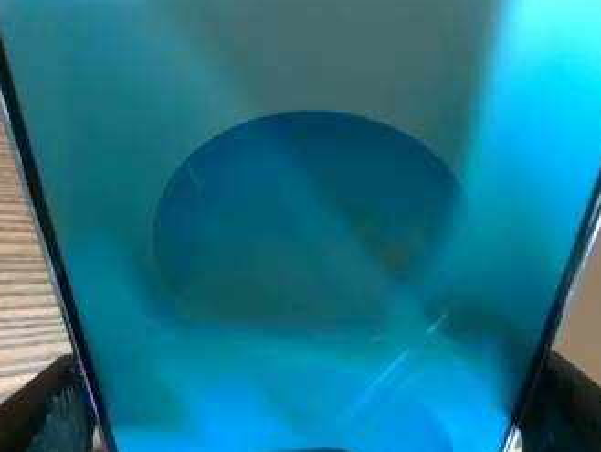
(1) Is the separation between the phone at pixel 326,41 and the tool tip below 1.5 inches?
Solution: no
